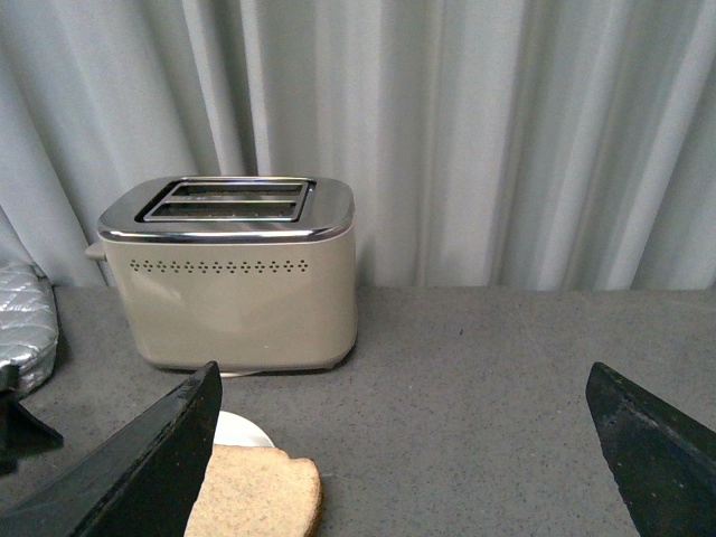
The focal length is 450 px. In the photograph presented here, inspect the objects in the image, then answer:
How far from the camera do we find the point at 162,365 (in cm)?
49.6

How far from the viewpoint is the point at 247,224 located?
0.415 metres

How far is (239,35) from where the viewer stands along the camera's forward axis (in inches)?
20.76

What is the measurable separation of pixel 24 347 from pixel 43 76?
1.084ft

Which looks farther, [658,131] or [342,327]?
[658,131]

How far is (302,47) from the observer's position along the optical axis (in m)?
0.531

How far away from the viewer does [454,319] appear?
596 mm

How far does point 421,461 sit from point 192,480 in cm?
35.8

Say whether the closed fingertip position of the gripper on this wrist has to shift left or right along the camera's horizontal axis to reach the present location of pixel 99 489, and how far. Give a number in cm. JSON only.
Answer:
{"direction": "left", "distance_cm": 4.5}

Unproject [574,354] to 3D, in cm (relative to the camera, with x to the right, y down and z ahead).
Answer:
(25.9, 9.6, 53.3)

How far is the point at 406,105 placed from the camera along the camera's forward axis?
0.552 m

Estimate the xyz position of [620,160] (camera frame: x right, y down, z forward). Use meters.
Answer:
(0.350, -0.152, 0.591)

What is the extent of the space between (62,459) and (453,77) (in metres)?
0.583

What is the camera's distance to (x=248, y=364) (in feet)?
1.590

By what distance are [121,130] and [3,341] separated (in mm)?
277

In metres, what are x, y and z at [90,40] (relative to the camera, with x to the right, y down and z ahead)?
(-0.300, -0.260, 0.492)

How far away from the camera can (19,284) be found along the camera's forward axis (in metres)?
0.600

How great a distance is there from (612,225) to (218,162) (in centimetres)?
55.5

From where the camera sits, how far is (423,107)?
56.6 cm

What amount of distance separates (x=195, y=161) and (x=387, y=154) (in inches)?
10.15

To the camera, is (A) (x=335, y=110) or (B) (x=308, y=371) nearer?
(B) (x=308, y=371)

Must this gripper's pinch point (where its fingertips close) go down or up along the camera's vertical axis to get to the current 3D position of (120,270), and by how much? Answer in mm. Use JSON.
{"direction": "up", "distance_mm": 26}

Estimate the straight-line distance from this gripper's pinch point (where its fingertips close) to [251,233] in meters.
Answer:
0.325

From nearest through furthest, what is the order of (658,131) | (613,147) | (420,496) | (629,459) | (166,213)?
(629,459), (420,496), (166,213), (658,131), (613,147)

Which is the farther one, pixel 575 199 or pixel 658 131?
pixel 575 199

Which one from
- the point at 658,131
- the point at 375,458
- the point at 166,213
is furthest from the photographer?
the point at 658,131

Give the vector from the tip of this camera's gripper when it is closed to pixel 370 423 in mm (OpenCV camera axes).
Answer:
(4, 127, 345)
